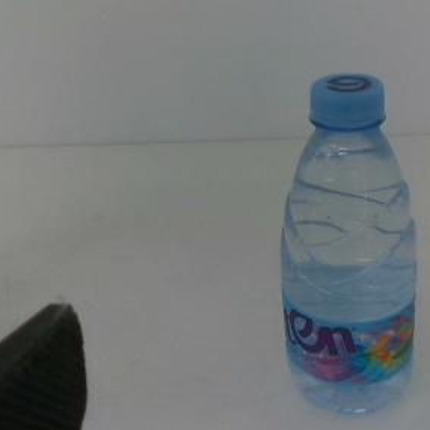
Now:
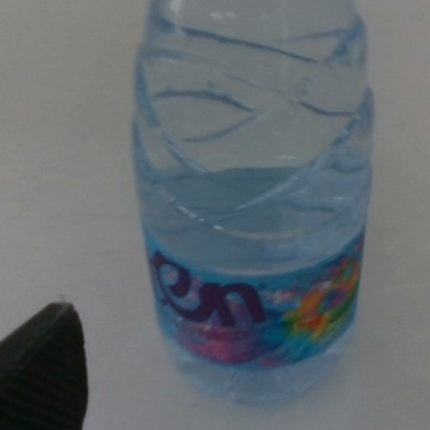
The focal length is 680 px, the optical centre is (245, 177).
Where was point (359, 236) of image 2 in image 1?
[411, 305]
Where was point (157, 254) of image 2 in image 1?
[293, 311]
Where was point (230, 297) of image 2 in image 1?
[335, 336]
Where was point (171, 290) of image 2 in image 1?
[300, 333]
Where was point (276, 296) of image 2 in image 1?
[361, 336]
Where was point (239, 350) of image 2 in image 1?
[339, 372]
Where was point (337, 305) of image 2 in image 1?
[398, 347]
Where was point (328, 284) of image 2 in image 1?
[391, 332]
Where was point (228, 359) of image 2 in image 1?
[332, 378]
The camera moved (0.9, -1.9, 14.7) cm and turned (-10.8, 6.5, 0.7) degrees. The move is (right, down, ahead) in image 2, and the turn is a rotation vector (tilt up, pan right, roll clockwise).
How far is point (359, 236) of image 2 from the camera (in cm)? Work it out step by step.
In image 1: (411, 305)
Lens distortion: small
Corrected for the turn = (411, 305) rotated by (10.8, -6.5, -0.7) degrees = (330, 172)
Shift in y = 172 - 236 = -64 px
Pixels from centre = 172 - 177 = -5 px
Depth = (focal length · move down - pixels from centre · move ahead) / shift = (680 · (-1.9) - (-5) · 14.7) / (-64) = (-1292 - (-73.5)) / (-64) = -1218.5 / (-64) = 19.0 cm
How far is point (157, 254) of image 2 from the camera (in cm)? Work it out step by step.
In image 1: (293, 311)
Lens distortion: small
Corrected for the turn = (293, 311) rotated by (10.8, -6.5, -0.7) degrees = (216, 181)
Shift in y = 181 - 254 = -73 px
Pixels from centre = 181 - 177 = 4 px
Depth = (focal length · move down - pixels from centre · move ahead) / shift = (680 · (-1.9) - 4 · 14.7) / (-73) = (-1292 - 58.8) / (-73) = -1350.8 / (-73) = 18.5 cm
